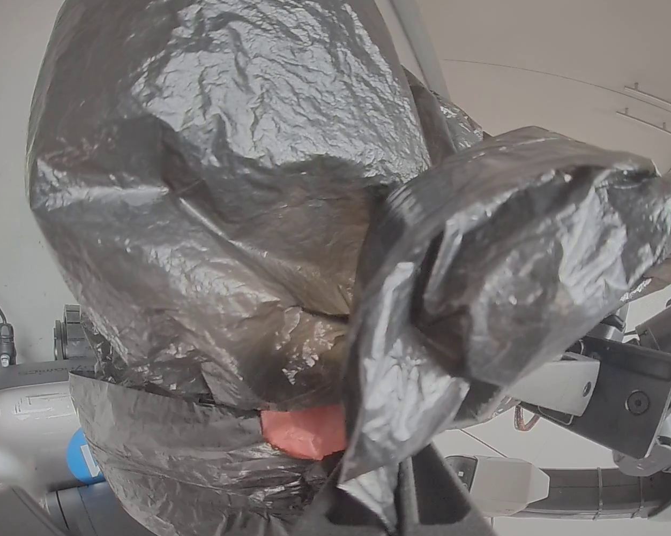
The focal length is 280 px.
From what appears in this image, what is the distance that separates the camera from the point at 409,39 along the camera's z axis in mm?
638

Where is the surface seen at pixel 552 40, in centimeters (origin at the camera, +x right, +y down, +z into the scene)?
(40.2, -46.5, 34.4)

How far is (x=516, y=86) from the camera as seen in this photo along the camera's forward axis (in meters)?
0.518

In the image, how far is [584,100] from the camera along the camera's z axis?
1.348 ft

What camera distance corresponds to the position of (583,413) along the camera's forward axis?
0.086 meters

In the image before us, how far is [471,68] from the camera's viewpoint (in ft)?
1.830

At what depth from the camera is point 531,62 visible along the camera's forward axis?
0.427 meters

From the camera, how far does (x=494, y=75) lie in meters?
0.535

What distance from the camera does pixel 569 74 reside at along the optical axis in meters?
0.384

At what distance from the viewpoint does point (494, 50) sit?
0.463m

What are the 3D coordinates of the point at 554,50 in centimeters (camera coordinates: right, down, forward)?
(41.8, -45.7, 36.0)
